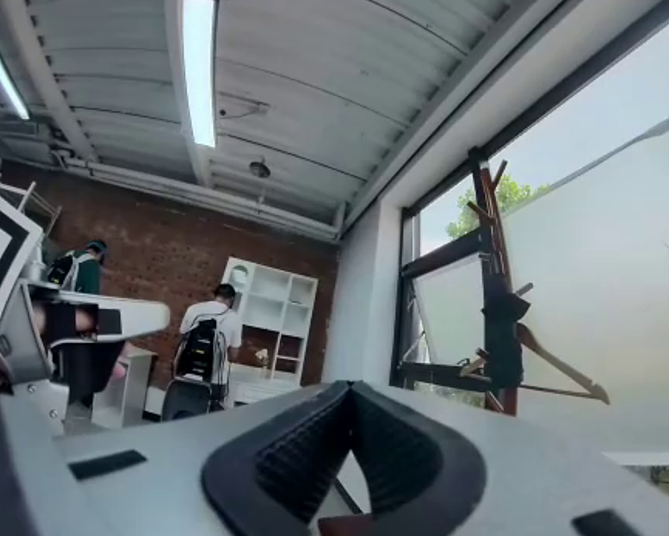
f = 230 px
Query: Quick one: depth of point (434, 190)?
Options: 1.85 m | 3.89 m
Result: 1.85 m
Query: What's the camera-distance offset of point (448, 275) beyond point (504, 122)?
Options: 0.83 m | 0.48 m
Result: 0.48 m
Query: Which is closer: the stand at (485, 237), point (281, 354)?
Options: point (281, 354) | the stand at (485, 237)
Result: the stand at (485, 237)
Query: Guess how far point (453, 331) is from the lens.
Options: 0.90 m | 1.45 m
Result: 1.45 m
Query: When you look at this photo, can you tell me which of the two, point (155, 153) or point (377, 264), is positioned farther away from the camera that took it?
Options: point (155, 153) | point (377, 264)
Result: point (155, 153)
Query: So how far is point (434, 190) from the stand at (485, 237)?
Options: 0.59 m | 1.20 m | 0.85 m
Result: 0.85 m
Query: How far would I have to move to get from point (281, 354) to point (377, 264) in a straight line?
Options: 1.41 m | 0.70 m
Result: 1.41 m
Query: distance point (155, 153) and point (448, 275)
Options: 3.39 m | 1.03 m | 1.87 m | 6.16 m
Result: 3.39 m
